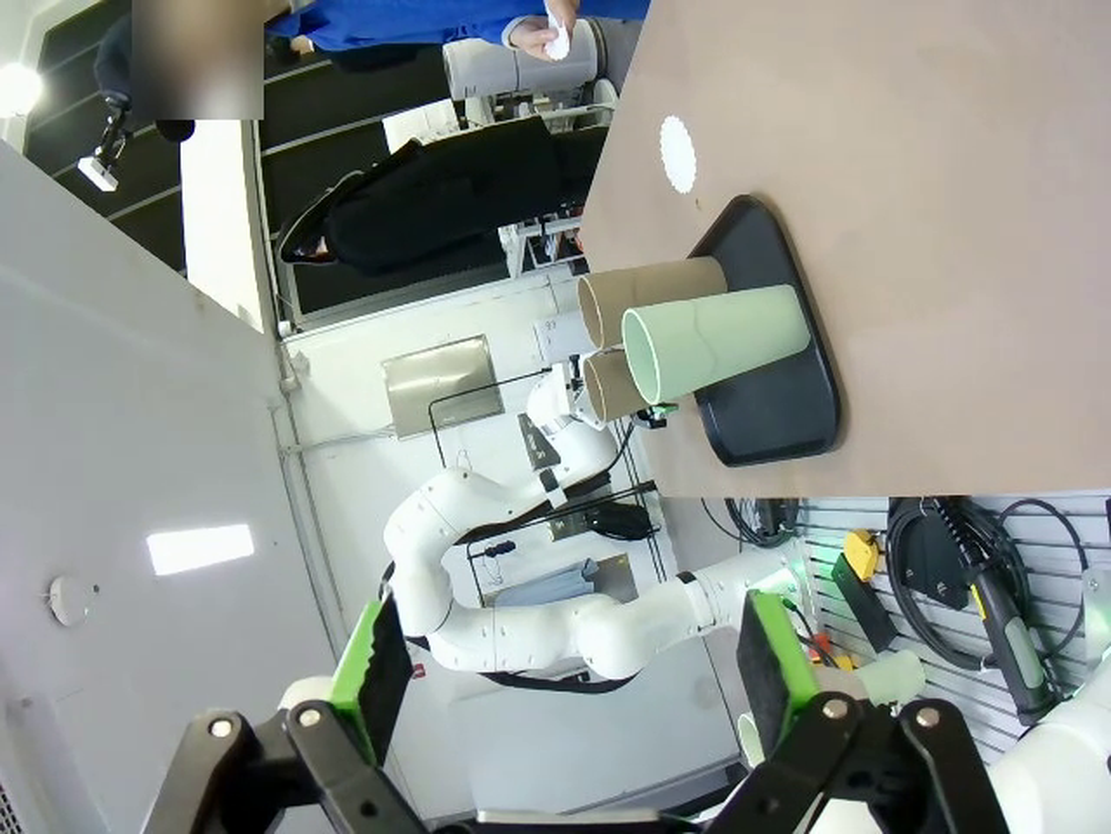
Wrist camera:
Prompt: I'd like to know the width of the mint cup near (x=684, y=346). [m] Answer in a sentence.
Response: The estimated width of the mint cup near (x=684, y=346) is 0.070 meters.

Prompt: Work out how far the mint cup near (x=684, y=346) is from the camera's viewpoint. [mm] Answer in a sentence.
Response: The camera is separated from the mint cup near (x=684, y=346) by 510 millimeters.

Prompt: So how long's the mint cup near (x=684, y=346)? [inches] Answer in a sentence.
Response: In real life, the mint cup near (x=684, y=346) is about 6.5 inches long.

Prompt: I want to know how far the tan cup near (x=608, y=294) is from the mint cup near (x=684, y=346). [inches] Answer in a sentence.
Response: The Euclidean distance from the tan cup near (x=608, y=294) to the mint cup near (x=684, y=346) measures 6.7 inches.

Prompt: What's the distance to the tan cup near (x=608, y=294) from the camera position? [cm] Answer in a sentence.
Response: The depth of the tan cup near (x=608, y=294) is 65.4 centimeters.

